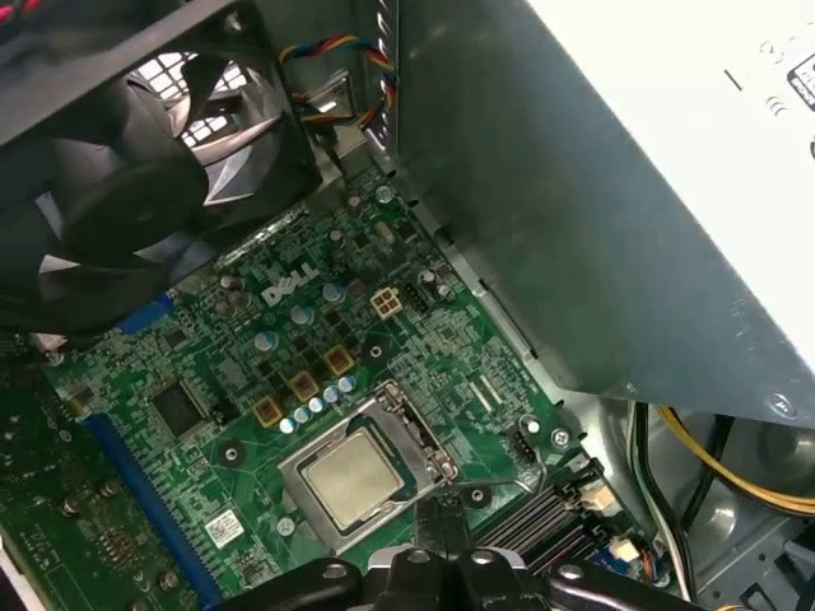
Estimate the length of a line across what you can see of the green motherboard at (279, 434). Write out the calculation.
Real span ~ 17.9 cm
Endpoints: (40, 585), (482, 307)
Apparent span = sqrt((482 - 40)**2 + (585 - 307)**2) = 522 px
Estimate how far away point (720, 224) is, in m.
0.084
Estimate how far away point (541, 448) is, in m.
0.219
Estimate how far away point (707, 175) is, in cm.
8.4
